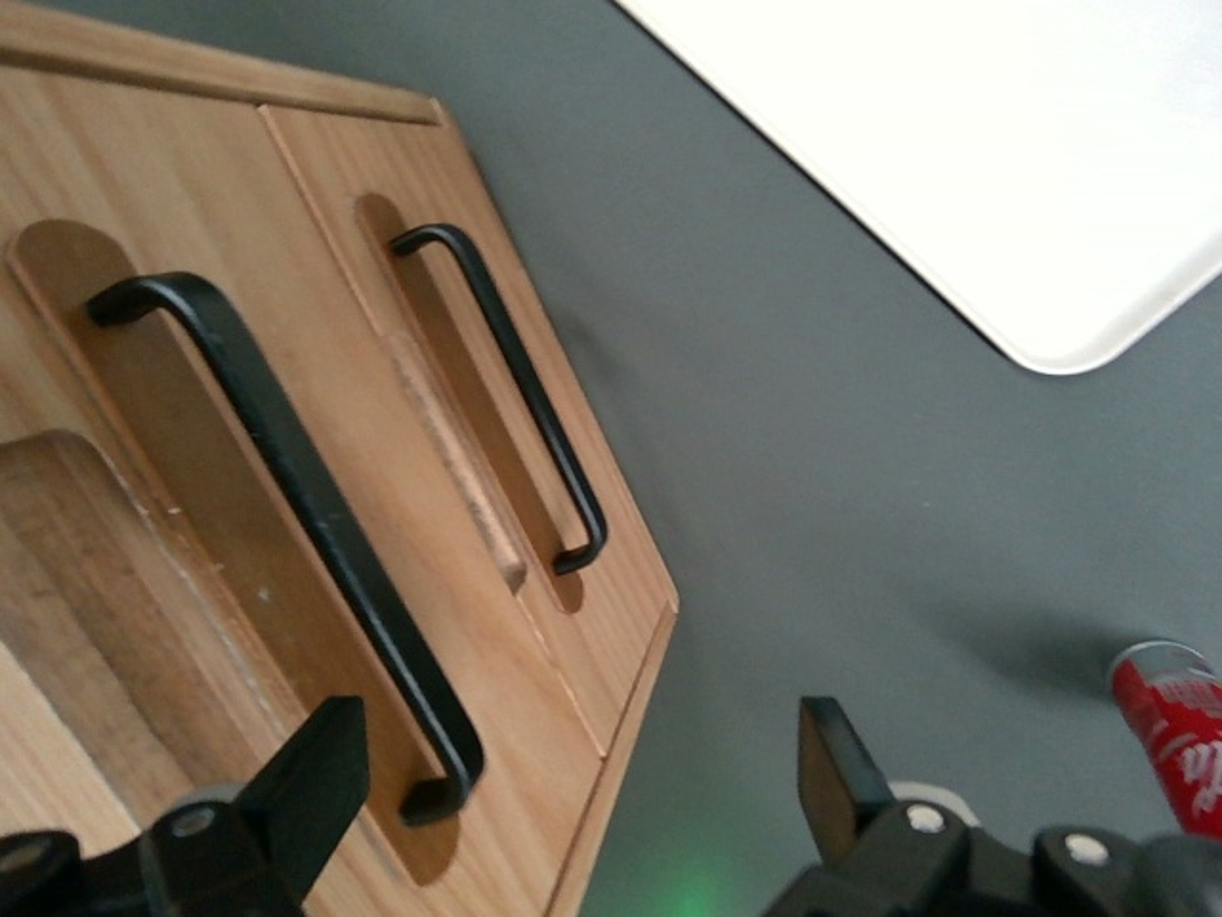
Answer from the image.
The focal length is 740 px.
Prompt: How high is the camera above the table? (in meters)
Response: Around 0.428 meters

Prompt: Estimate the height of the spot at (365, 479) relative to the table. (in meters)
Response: Around 0.224 meters

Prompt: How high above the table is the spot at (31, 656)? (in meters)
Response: Around 0.340 meters

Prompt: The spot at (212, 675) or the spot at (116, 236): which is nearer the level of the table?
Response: The spot at (116, 236)

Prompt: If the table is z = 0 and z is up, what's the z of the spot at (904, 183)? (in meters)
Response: Around 0.000 meters

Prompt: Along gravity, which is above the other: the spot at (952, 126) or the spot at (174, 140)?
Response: The spot at (174, 140)

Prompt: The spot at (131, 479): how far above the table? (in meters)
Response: Around 0.301 meters

